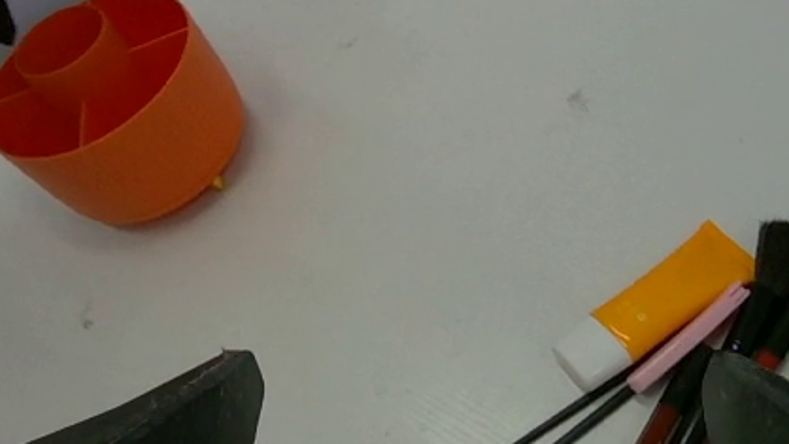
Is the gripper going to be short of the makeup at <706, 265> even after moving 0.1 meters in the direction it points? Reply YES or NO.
YES.
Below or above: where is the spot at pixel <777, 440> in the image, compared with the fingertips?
The spot at pixel <777, 440> appears below the fingertips in the image.
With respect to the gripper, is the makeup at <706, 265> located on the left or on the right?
I'm going with right.
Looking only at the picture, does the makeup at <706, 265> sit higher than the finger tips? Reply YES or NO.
YES.
